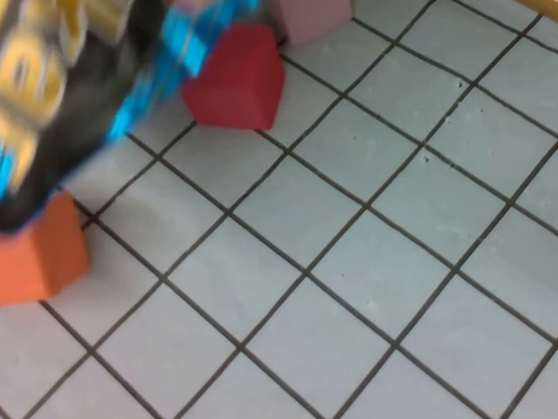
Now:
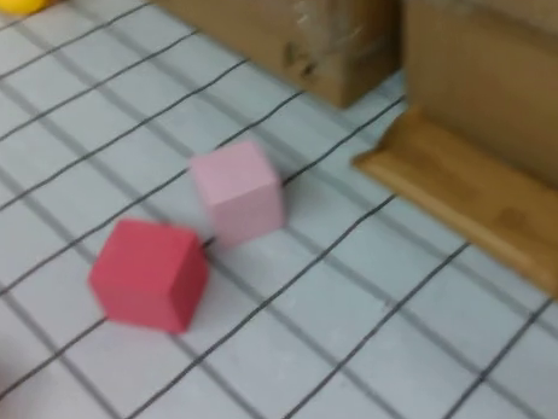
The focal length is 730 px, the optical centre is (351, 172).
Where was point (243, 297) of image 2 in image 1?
[322, 90]
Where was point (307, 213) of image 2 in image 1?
[374, 2]
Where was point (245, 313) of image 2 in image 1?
[326, 104]
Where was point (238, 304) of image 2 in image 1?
[318, 97]
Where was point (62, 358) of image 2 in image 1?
[162, 160]
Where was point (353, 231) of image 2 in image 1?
[422, 15]
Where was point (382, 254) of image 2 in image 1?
[453, 35]
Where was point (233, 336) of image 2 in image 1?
[318, 126]
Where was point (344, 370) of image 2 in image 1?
[428, 146]
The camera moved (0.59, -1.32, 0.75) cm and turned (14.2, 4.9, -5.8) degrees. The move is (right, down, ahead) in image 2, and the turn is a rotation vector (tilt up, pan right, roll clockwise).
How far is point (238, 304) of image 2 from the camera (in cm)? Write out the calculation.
Match in image 1: (318, 97)
Lens distortion: small
Corrected for the turn = (318, 97) rotated by (-14.2, -4.9, 5.8) degrees = (253, 273)
Parallax in y = 273 - 304 = -31 px
Pixels from centre = 273 - 172 = 101 px
Depth = (focal length × move down - pixels from centre × move ahead) / parallax = (730 × (-1.32) - 101 × 0.75) / (-31) = (-963.6 - 75.75) / (-31) = -1039.35 / (-31) = 33.5 cm
